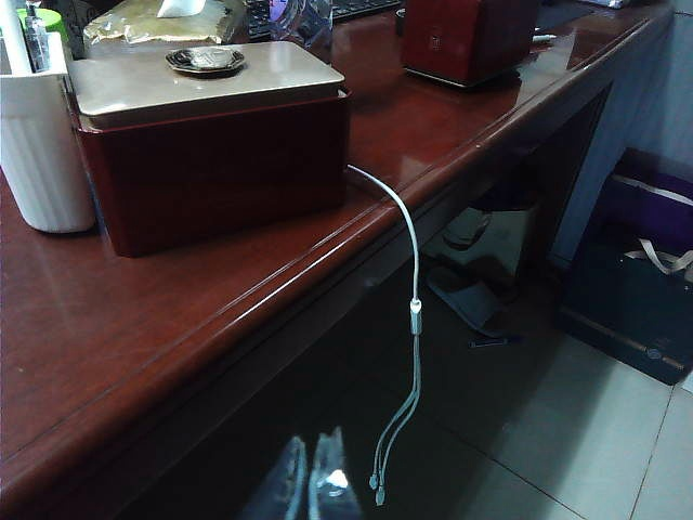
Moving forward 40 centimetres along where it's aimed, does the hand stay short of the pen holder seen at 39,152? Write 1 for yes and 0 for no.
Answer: 0
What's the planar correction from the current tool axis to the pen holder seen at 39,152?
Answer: Left by 164 millimetres, up by 26 millimetres.
